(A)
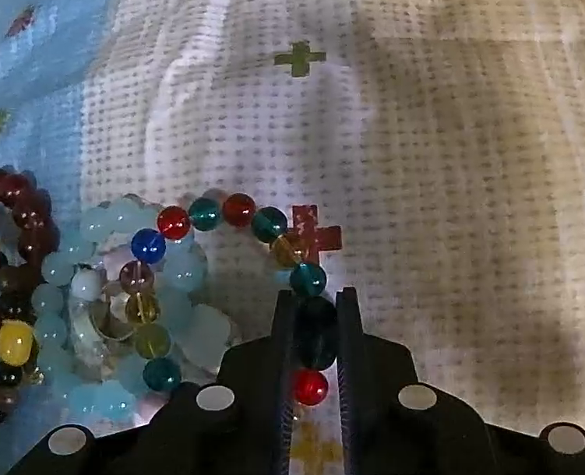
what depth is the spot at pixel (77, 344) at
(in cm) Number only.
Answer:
13.9
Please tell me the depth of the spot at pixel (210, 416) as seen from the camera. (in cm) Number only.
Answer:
7.1
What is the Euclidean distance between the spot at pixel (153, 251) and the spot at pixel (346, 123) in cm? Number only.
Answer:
6.7
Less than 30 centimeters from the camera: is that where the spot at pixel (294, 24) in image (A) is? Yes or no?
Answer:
yes
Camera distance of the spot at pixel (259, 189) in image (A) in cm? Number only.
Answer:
13.7
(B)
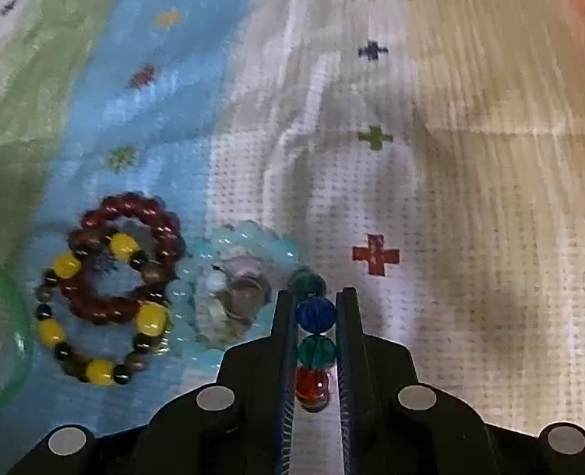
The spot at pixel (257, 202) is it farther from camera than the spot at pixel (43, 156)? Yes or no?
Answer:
no
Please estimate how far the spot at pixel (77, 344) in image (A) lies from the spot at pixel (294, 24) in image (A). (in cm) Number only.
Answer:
12.7
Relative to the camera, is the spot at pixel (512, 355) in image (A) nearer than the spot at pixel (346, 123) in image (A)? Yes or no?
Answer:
yes
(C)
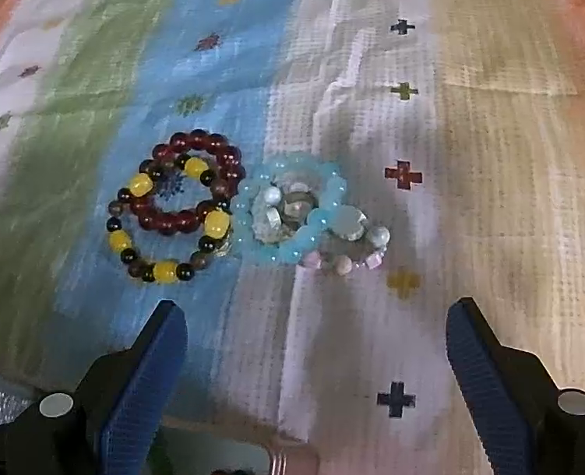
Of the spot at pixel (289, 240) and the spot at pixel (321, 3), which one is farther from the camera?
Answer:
spot at pixel (321, 3)
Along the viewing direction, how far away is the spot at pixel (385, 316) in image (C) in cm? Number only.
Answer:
21.6
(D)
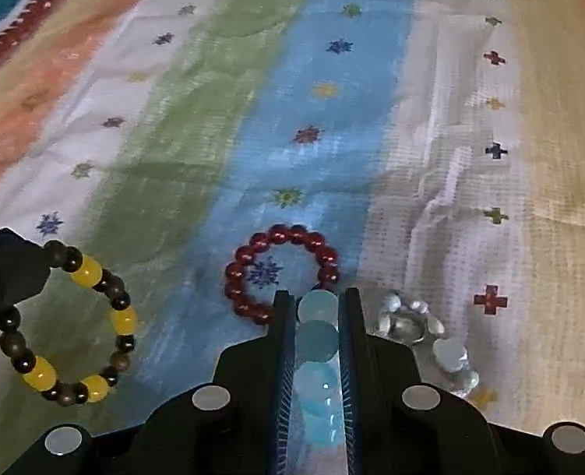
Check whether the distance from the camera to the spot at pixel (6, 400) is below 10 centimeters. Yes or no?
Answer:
no
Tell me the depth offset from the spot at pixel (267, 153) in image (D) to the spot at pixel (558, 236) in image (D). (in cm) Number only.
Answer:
-8.6
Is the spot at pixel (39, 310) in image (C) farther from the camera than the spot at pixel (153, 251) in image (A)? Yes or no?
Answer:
yes
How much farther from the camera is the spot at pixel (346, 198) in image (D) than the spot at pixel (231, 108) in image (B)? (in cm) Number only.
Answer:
7.0
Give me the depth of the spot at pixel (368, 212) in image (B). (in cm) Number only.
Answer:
20.7
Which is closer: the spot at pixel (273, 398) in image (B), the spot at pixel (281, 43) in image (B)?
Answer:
spot at pixel (273, 398) in image (B)
